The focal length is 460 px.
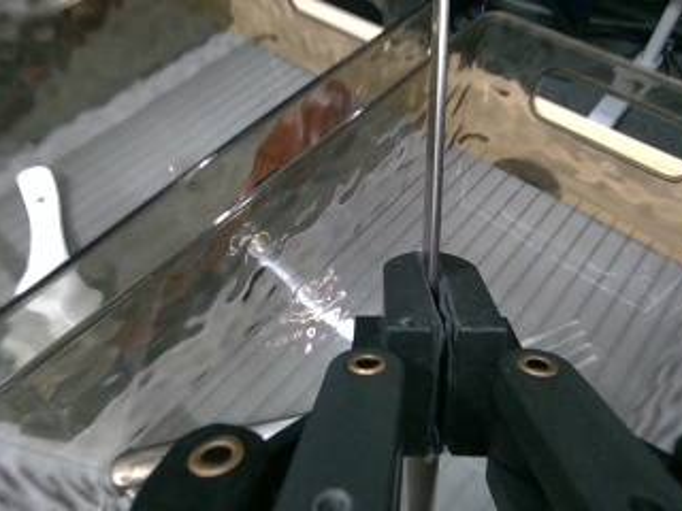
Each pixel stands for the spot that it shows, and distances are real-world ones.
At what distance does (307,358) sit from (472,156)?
0.151 m

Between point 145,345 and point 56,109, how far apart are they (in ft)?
0.605

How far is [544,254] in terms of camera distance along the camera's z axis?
8.94 inches

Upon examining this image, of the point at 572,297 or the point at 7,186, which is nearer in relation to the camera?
the point at 572,297

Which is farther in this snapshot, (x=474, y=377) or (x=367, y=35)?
(x=367, y=35)

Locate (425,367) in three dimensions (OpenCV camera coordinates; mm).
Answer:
(14, 19, 76)

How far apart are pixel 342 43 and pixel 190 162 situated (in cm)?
12.2

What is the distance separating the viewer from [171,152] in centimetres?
28.9

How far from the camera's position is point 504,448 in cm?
6.8

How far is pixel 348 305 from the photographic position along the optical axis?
22.1 centimetres

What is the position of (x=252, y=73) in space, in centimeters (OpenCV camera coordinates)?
(-6.0, -12.6, 32.5)

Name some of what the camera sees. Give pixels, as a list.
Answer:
- thin metal utensil [437,128]

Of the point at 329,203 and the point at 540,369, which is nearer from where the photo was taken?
the point at 540,369

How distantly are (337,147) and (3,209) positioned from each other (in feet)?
0.679

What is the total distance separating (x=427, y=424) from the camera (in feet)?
0.254

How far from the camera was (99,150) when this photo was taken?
0.967ft

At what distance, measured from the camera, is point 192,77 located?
0.327 meters

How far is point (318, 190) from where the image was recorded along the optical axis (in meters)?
0.195
